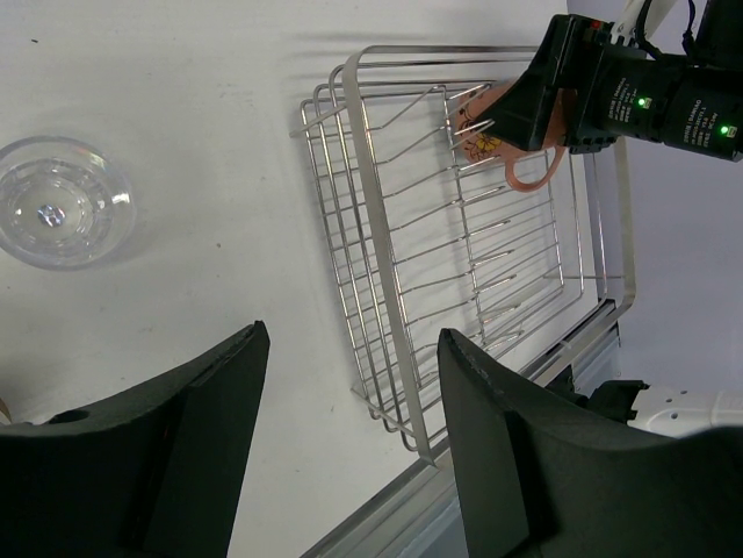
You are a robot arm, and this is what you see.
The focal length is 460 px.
is the terracotta mug near x=481, y=145 left of your jaws? (Y/N)
N
To drag the terracotta mug near x=481, y=145 across to the rack near x=437, y=247, does it go up or down in the image?
down
Is your hand currently to the right of the rack near x=437, y=247? (Y/N)
N
